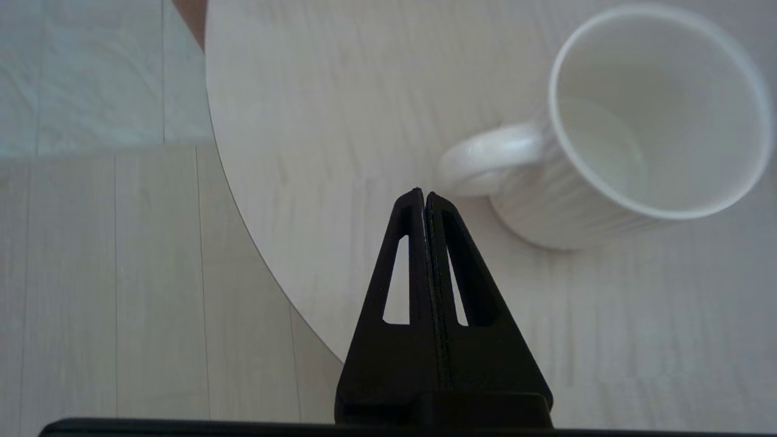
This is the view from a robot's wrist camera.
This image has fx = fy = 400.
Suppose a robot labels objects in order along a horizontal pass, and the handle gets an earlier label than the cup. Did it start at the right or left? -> Left.
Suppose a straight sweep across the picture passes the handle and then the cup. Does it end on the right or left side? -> Right.
